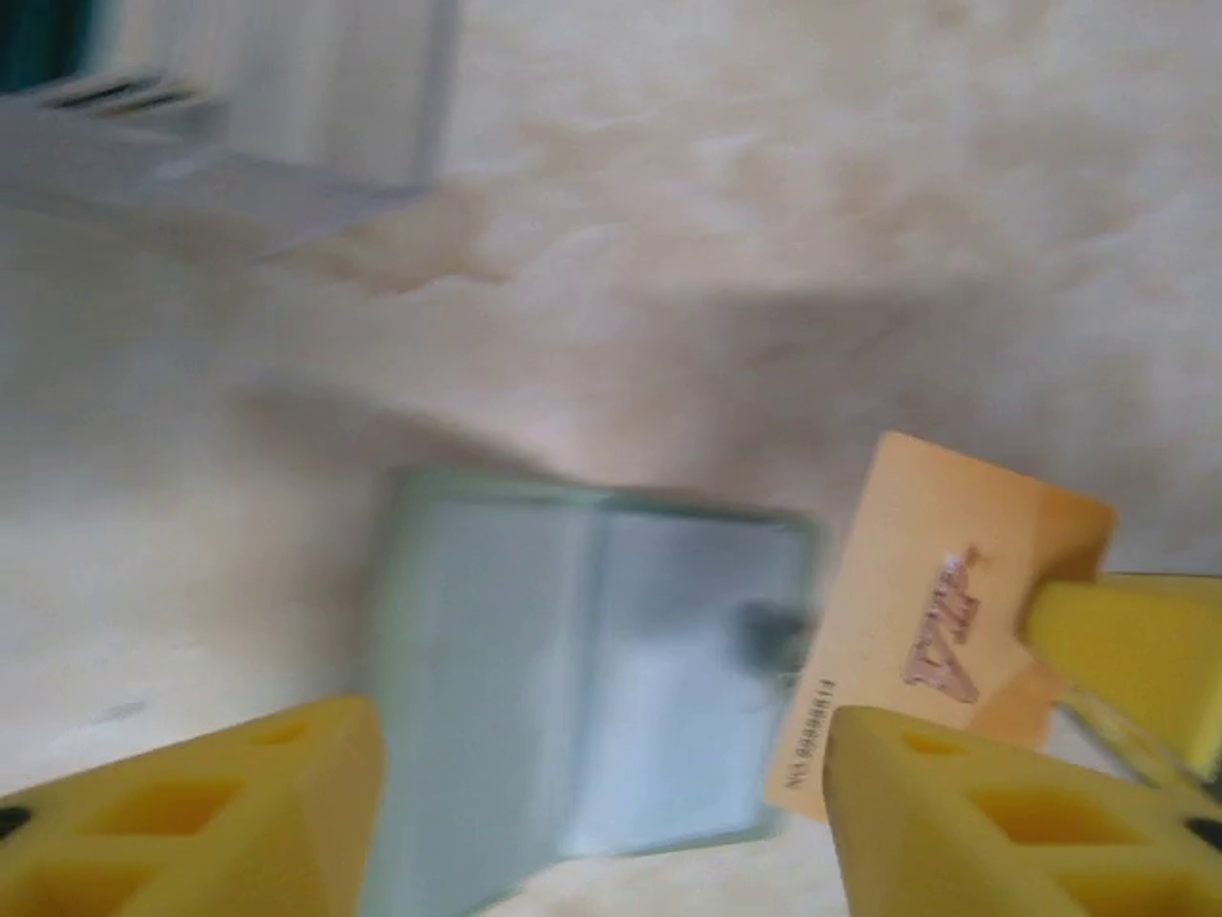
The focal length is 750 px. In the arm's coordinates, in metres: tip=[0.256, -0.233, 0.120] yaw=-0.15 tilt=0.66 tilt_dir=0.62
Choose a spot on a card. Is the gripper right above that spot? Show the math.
Card: at (957, 535)
Spot straight below the gripper: (400, 600)
Offset right in the image ≈ 0.101 m
Offset up in the image ≈ 0.018 m
Image right, in the arm's axes = (cos(yaw), sin(yaw)) = (cos(-0.15), sin(-0.15)) = (0.989, -0.149)
Image up, in the arm's axes = (-sin(yaw), cos(yaw)) = (0.149, 0.989)
Move = offset right × image right + offset up × image up = 0.101 × (0.989, -0.149) + 0.018 × (0.149, 0.989) = (0.103, 0.003) m
New position = tip + move = (0.256, -0.233) + (0.103, 0.003) = (0.359, -0.230) m
Distance to move = √(0.103² + 0.003²) = 0.103 m
Lined up (within 0.02 m)? 0.103 ≥ 0.02, so no
